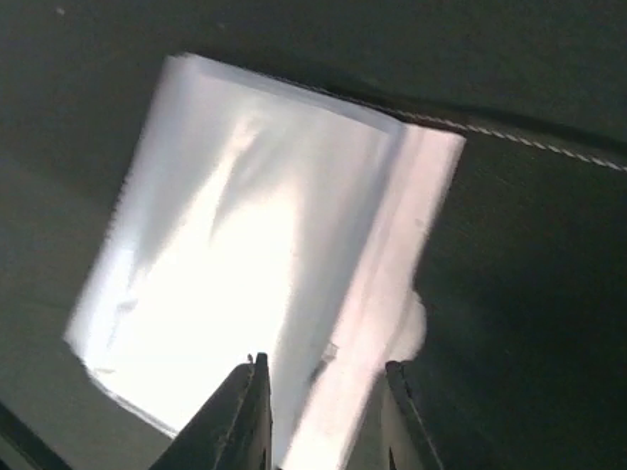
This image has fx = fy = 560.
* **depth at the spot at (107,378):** 15.9cm.
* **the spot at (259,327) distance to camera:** 14.1cm.
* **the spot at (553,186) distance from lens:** 12.6cm.
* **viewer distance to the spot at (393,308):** 13.8cm.
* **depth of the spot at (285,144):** 13.8cm.
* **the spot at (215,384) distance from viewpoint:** 14.4cm.
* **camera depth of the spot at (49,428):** 18.9cm.
